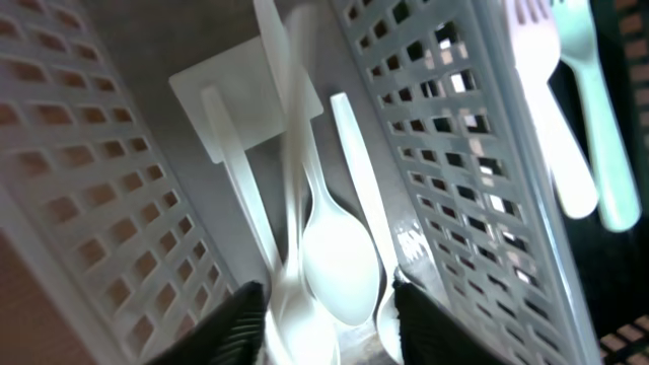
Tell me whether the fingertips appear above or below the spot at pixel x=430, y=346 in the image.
The fingertips appear above the spot at pixel x=430, y=346 in the image.
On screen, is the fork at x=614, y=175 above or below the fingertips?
The fork at x=614, y=175 appears above the fingertips in the camera image.
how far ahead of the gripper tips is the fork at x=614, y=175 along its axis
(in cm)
That'd be 9.4 centimeters.
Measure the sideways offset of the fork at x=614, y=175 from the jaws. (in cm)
16.1 centimeters to the right, roughly.
